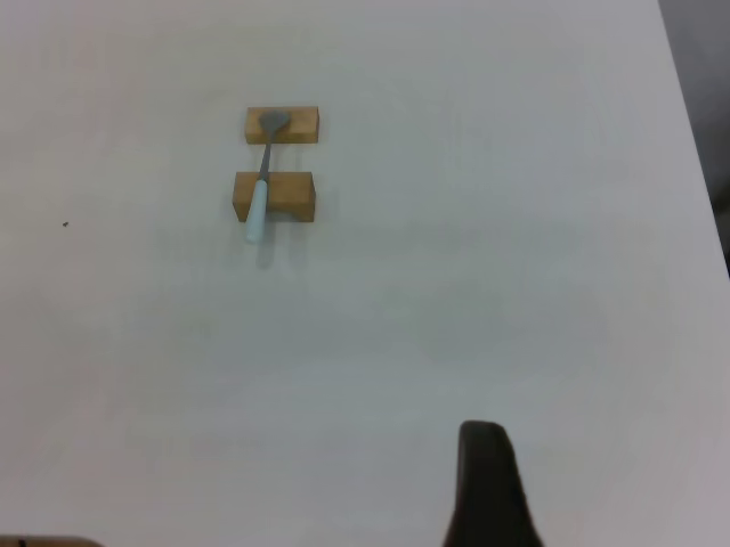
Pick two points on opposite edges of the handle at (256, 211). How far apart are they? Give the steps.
True size ≈ 5.0 cm
Edge pixels: (253, 243), (260, 179)
Apparent size = √((260 − 253)² + (243 − 179)²) = 64 px
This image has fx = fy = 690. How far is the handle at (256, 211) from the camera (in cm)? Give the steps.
Distance = focal length × true size ÷ apparent size = 690 × 5.0 ÷ 64 = 53.9 cm
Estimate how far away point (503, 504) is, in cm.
9.6
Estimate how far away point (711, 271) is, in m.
0.514
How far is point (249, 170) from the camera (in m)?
0.579
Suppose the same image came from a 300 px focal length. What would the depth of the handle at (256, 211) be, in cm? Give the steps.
Distance = focal length × true size ÷ apparent size = 300 × 5.0 ÷ 64 = 23.4 cm
